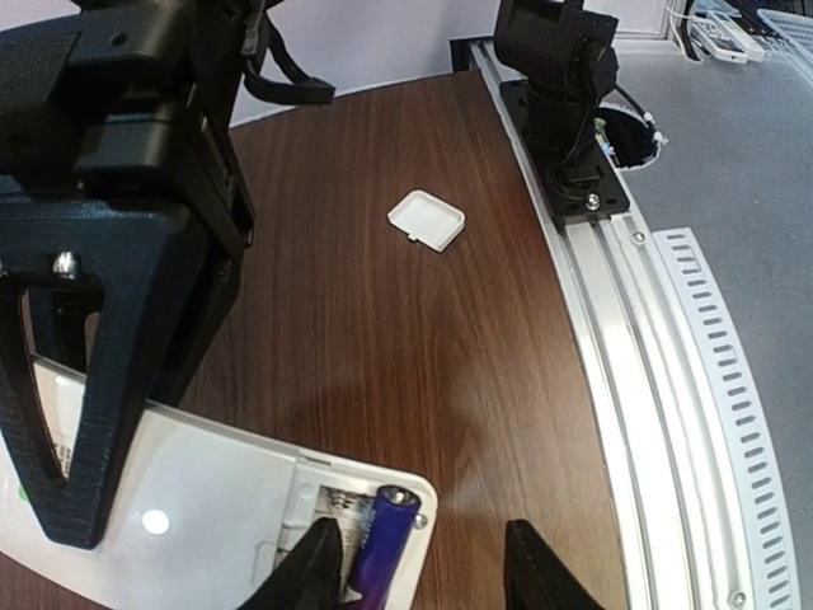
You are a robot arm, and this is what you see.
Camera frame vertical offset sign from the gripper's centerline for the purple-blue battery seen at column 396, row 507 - Up.
